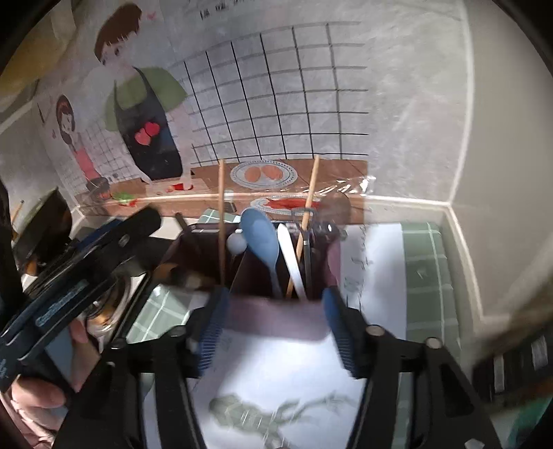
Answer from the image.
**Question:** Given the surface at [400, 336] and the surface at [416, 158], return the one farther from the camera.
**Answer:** The surface at [416, 158]

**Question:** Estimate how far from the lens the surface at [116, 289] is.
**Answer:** Around 31.2 cm

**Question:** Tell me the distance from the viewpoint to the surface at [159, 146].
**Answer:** Around 34.4 cm

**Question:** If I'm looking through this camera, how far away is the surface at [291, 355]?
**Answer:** Around 21.9 cm

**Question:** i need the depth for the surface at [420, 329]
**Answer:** Around 19.0 cm

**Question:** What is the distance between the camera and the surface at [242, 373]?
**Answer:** Around 21.2 cm

